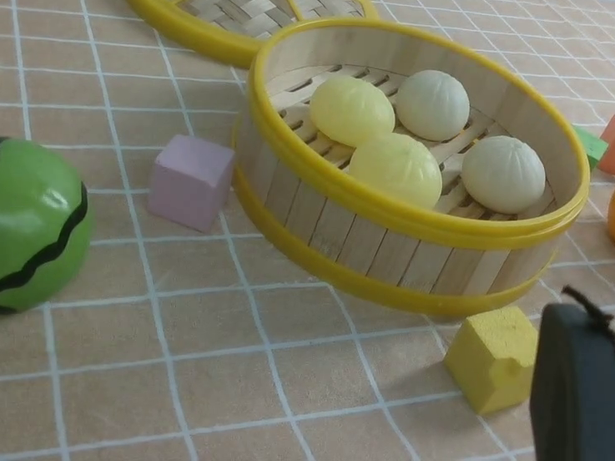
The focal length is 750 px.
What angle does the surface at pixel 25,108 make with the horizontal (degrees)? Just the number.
0
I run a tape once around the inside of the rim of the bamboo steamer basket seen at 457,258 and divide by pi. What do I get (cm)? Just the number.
21
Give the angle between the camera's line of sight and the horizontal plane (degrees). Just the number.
40
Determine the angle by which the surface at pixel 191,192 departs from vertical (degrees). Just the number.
1
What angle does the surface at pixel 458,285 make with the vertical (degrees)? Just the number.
1
